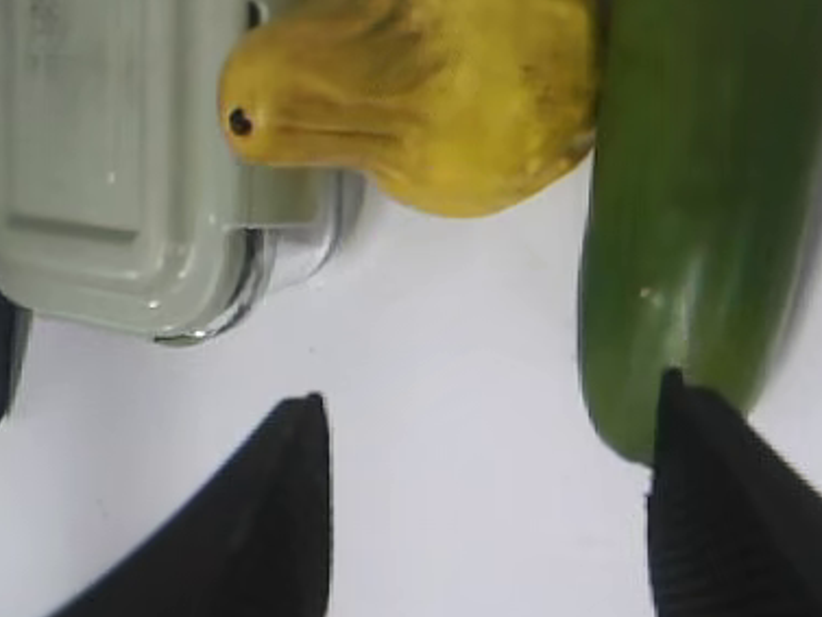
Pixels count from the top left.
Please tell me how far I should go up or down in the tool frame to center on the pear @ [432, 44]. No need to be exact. Up by 2 centimetres.
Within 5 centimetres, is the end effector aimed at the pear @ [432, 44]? Yes
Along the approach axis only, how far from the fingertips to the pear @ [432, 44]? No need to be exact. About 10 centimetres.
